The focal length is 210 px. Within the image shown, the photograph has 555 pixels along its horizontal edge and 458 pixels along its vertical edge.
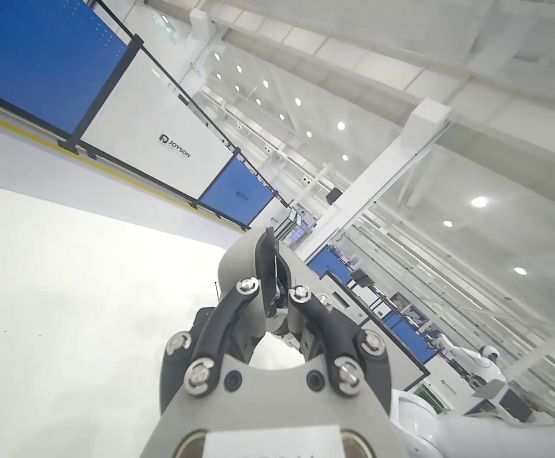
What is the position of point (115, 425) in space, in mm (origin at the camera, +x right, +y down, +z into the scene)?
(-192, 219, 224)

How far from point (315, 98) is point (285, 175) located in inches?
75.22

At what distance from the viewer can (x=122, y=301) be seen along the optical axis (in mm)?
355

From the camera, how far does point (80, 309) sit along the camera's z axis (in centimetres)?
29.5

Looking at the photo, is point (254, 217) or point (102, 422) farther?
point (254, 217)

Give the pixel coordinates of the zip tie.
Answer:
(275, 270)

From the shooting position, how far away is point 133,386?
10.62 inches

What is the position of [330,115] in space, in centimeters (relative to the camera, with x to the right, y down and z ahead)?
(129.9, -298.1, 458.4)

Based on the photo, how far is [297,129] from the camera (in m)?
5.46

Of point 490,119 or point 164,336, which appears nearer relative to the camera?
point 164,336

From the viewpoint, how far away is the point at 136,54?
1.48 metres

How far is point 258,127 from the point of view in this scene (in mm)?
5954

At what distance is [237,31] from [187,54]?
4.690 feet

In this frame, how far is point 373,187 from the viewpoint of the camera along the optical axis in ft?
12.28

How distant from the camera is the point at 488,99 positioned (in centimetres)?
276.7

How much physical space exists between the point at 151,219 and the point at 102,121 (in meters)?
0.90

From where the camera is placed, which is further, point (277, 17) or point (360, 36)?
point (277, 17)

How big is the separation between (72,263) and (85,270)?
23mm
